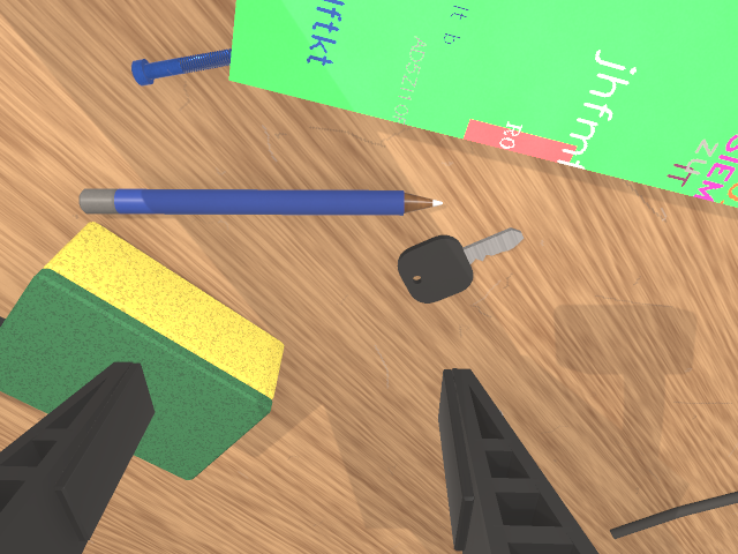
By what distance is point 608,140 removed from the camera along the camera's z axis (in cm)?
16.6

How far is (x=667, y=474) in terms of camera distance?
28.3cm

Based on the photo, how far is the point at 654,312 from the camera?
22.2 cm

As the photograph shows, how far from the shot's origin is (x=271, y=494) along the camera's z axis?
0.292 metres

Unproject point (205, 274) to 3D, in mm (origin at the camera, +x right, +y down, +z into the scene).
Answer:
(-68, -1, 211)

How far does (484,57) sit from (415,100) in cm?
2.4

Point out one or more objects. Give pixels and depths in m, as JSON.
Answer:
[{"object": "key", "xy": [447, 263], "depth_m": 0.204}, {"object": "pen", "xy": [251, 202], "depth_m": 0.183}, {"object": "sponge", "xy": [150, 327], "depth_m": 0.182}, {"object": "bolt", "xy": [178, 66], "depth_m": 0.161}]

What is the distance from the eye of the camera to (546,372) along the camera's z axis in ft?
0.791

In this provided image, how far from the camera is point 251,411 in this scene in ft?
0.645

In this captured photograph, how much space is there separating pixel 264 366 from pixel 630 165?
6.11 inches

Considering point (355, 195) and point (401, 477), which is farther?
point (401, 477)

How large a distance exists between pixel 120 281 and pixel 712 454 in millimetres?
304

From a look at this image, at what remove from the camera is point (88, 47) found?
0.164 m

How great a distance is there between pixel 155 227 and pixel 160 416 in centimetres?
7.3

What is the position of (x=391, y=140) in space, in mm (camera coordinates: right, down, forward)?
(8, -48, 180)

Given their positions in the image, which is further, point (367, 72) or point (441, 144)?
point (441, 144)

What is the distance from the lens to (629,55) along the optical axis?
0.498 ft

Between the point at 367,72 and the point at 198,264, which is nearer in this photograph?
the point at 367,72
